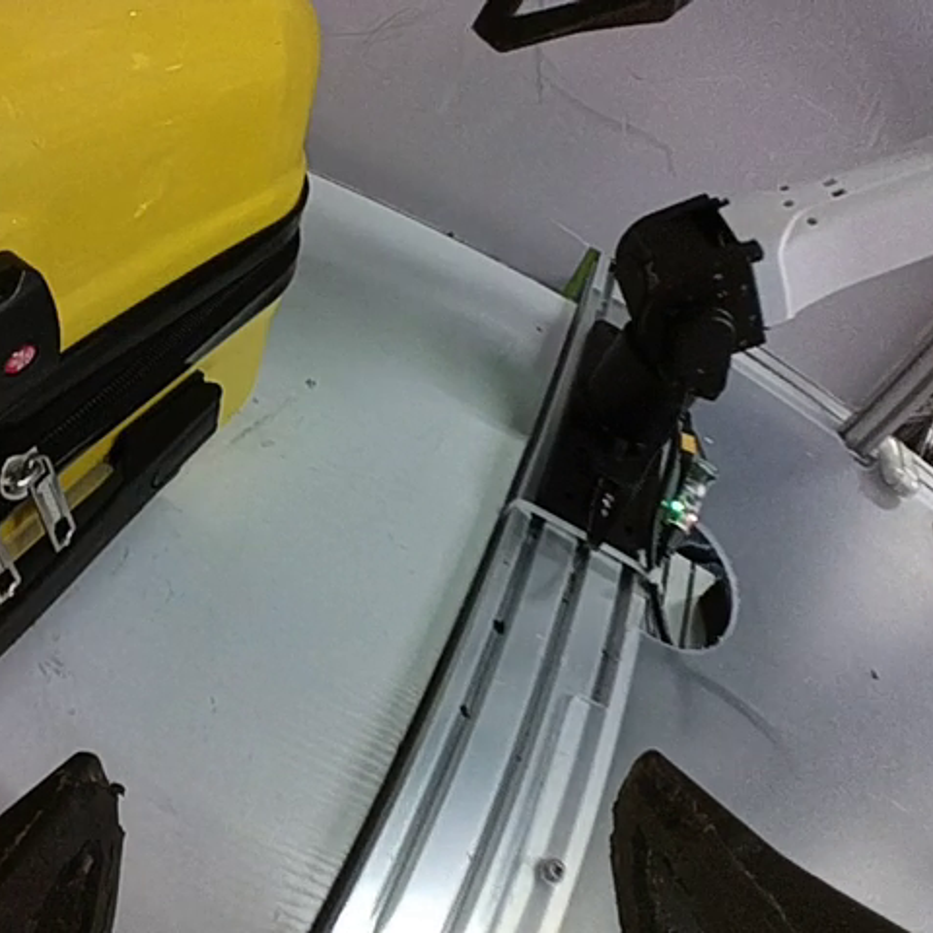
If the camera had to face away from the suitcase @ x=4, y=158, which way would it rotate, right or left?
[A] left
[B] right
B
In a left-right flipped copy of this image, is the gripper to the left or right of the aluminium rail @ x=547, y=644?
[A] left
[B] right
B
